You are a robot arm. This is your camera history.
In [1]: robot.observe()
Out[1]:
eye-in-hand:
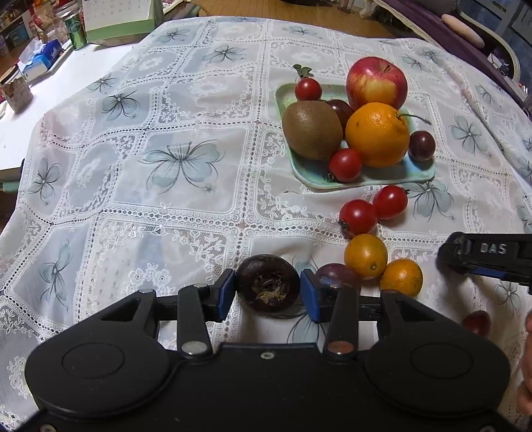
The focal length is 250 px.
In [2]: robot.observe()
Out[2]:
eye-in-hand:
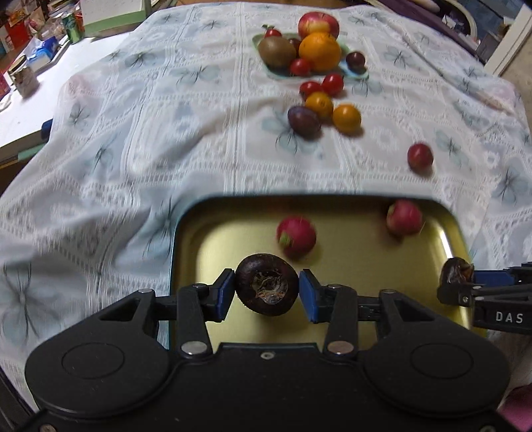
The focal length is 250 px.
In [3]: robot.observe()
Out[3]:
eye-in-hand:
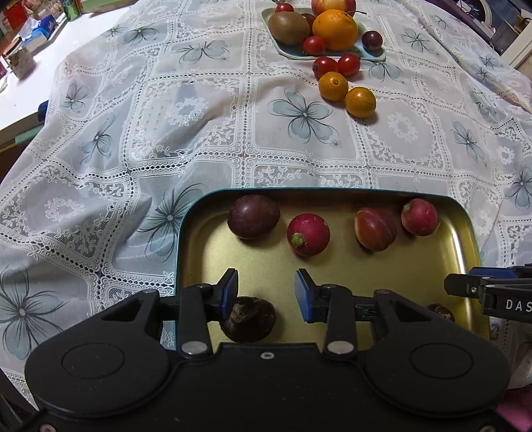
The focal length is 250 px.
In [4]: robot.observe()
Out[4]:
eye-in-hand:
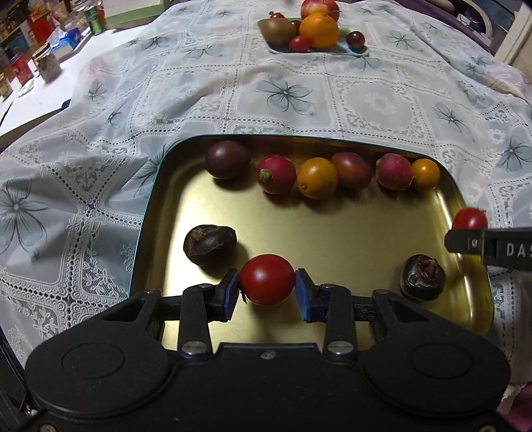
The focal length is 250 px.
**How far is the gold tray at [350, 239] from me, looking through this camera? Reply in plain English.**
The gold tray at [350, 239] is at a depth of 21.9cm.

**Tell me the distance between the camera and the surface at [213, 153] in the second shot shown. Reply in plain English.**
Looking through the camera, the surface at [213, 153] in the second shot shown is about 25.5cm away.

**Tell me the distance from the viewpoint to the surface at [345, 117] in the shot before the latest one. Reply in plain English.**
The camera sees the surface at [345, 117] in the shot before the latest one at a depth of 27.3cm.

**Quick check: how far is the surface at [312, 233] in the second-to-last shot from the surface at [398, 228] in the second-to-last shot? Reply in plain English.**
The surface at [398, 228] in the second-to-last shot lies at a distance from the surface at [312, 233] in the second-to-last shot of about 11.1cm.

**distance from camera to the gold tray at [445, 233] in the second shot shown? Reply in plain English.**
The camera is separated from the gold tray at [445, 233] in the second shot shown by 25.3cm.

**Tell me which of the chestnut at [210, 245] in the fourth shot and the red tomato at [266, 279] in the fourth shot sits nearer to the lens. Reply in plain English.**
Comparing the chestnut at [210, 245] in the fourth shot and the red tomato at [266, 279] in the fourth shot, the smaller distance from the camera belongs to the red tomato.

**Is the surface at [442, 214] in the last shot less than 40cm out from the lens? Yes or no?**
Yes.

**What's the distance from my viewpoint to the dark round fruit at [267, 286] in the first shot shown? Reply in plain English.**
From the lens, the dark round fruit at [267, 286] in the first shot shown is about 14.2cm away.

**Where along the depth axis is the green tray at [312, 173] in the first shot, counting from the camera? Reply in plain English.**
Looking through the camera, the green tray at [312, 173] in the first shot is about 23.9cm away.

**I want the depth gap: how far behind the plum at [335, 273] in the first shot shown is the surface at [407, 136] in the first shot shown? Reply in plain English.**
From the viewpoint, the surface at [407, 136] in the first shot shown is farther than the plum at [335, 273] in the first shot shown by approximately 3.0cm.

